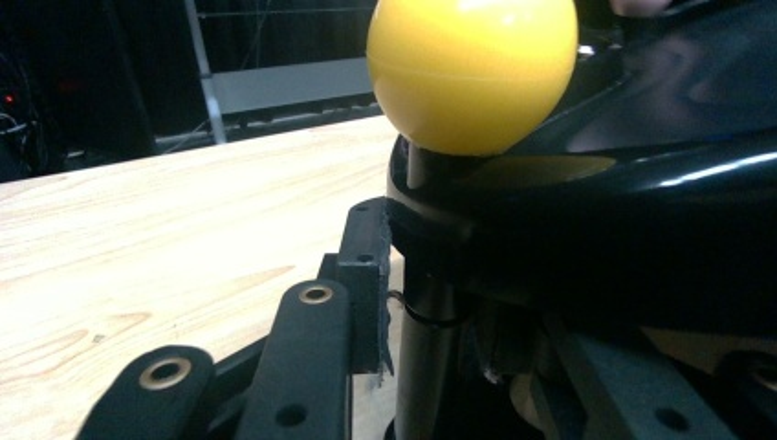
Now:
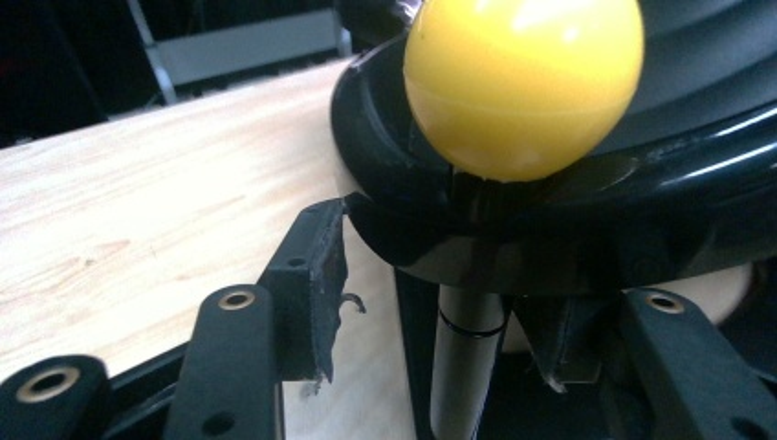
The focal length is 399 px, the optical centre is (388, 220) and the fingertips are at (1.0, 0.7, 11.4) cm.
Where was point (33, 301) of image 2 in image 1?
[19, 390]
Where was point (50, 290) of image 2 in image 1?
[43, 375]
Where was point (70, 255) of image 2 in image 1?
[78, 326]
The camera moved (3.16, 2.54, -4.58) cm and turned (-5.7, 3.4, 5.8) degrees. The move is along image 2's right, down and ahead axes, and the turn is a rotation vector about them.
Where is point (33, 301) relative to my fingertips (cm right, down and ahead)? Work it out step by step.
In image 1: (19, 390)
Lens distortion: small
With the camera's turn undone = (19, 390) rotated by (5.7, -3.4, -5.8) degrees = (8, 390)
Shift in y = 390 - 301 = 89 px
Pixels from centre = 390 - 220 = 170 px
Depth = (focal length * move down - pixels from centre * move ahead) / shift = (399 * 2.54 - 170 * (-4.58)) / 89 = (1013.46 - (-778.6)) / 89 = 1792.06 / 89 = 20.1 cm
Right of the camera: about -18.1 cm
Down from the camera: about 4.1 cm
From the fingertips = (right, down, depth) - fingertips = (-18.1, 4.1, 20.1) - (1.0, 0.7, 11.4) = (-19.1, 3.4, 8.7) cm
Between the fingers? no
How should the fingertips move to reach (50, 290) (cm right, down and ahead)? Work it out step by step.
In image 1: (43, 375)
Lens distortion: small
With the camera's turn undone = (43, 375) rotated by (5.7, -3.4, -5.8) degrees = (30, 373)
Shift in y = 373 - 290 = 83 px
Pixels from centre = 373 - 220 = 153 px
Depth = (focal length * move down - pixels from centre * move ahead) / shift = (399 * 2.54 - 153 * (-4.58)) / 83 = (1013.46 - (-700.74)) / 83 = 1714.2 / 83 = 20.7 cm
Right of the camera: about -17.8 cm
Down from the camera: about 3.7 cm
From the fingertips = (right, down, depth) - fingertips = (-17.8, 3.7, 20.7) - (1.0, 0.7, 11.4) = (-18.8, 3.0, 9.3) cm
Between the fingers? no
